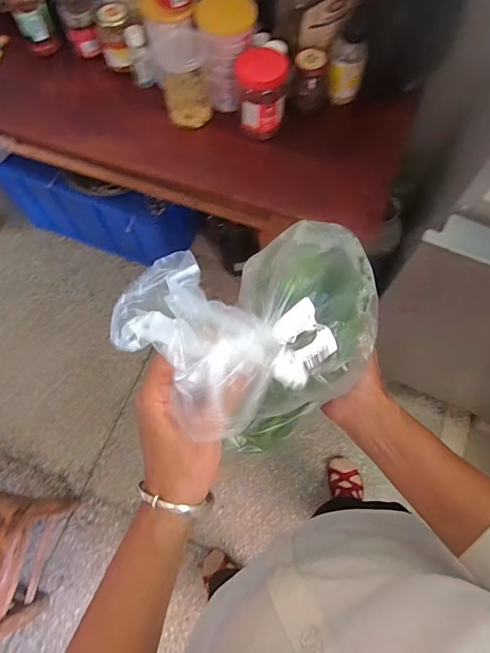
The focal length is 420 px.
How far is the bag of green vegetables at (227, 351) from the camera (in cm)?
32.4
